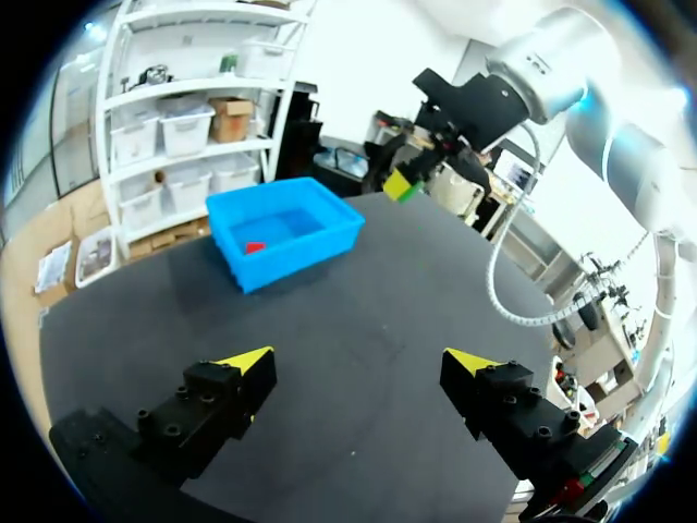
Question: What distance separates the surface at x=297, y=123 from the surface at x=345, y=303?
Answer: 1547 mm

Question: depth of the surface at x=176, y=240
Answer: 1139 mm

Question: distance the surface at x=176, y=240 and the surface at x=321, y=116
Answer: 1661 mm

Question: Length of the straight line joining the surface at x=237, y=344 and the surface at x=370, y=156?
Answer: 2162 mm

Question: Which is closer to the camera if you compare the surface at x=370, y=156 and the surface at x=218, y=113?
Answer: the surface at x=218, y=113

